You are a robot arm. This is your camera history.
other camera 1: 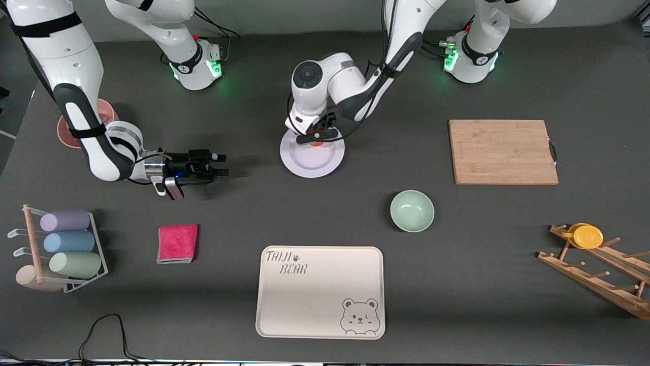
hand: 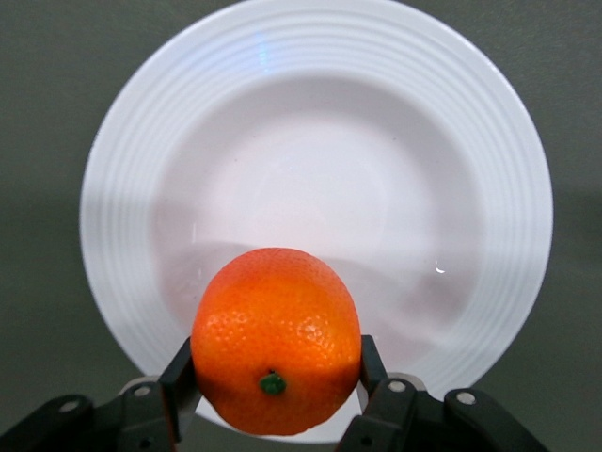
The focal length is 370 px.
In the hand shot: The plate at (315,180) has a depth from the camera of 7.4 in.
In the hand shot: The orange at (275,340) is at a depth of 4.7 in.
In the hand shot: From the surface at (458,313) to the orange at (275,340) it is 4.5 in.
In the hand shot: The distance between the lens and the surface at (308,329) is 4.8 in.
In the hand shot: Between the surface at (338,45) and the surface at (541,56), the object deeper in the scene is the surface at (541,56).
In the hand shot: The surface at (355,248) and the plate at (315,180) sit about 1.7 in from each other.
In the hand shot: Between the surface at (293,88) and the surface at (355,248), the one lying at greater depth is the surface at (355,248).
